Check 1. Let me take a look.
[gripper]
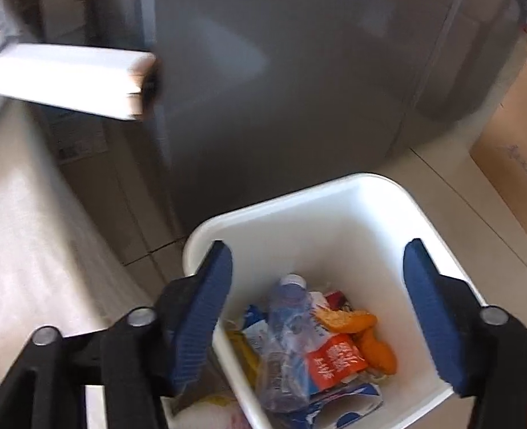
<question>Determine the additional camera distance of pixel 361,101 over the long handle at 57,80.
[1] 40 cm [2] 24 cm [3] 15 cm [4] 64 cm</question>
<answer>2</answer>
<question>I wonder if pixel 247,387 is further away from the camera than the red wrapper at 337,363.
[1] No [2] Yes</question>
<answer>1</answer>
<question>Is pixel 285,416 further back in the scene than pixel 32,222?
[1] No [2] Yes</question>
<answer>2</answer>
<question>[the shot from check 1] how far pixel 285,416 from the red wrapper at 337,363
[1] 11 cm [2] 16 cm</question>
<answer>1</answer>
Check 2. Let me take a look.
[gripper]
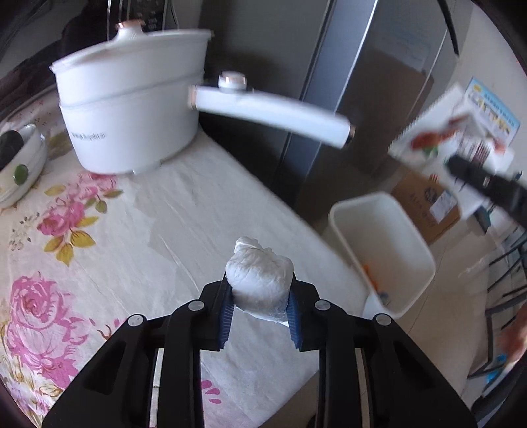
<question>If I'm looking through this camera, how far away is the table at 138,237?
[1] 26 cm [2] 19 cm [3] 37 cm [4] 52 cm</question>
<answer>2</answer>
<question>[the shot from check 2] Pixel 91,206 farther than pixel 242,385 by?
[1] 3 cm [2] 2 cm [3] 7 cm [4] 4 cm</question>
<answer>3</answer>
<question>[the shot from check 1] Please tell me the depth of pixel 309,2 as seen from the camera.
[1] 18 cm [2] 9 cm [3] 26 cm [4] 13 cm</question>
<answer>3</answer>
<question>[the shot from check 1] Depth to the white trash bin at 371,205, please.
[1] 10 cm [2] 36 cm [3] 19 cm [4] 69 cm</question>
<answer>2</answer>
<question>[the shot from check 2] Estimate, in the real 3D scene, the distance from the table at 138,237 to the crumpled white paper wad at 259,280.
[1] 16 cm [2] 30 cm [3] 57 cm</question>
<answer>1</answer>
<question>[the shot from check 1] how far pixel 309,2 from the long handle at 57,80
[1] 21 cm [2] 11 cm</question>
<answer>1</answer>
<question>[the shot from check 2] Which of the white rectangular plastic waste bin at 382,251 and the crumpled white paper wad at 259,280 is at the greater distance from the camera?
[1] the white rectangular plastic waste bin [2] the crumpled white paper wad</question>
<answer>1</answer>
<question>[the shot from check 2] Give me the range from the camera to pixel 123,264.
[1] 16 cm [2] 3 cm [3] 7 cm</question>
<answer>1</answer>
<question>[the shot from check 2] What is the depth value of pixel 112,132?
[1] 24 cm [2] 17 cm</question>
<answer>2</answer>
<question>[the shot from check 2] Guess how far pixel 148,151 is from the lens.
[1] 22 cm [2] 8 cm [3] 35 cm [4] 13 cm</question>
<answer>1</answer>
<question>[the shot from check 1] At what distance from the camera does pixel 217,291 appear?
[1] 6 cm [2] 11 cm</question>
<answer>2</answer>
